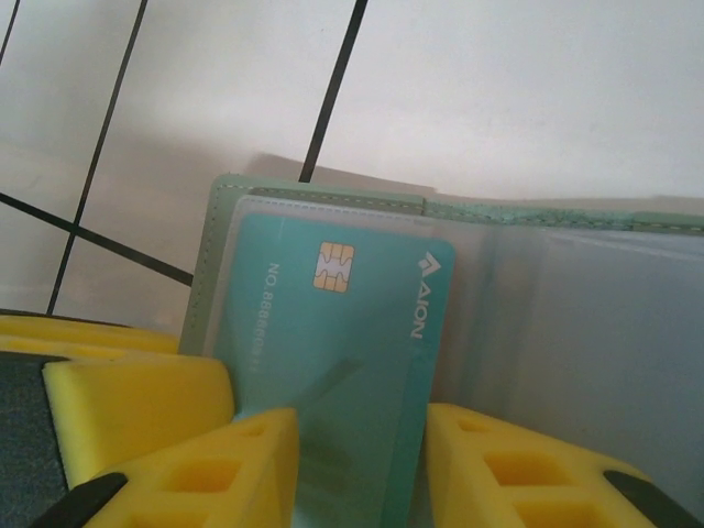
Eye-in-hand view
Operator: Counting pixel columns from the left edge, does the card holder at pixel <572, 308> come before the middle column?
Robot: no
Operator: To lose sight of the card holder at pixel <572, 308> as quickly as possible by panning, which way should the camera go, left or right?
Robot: left
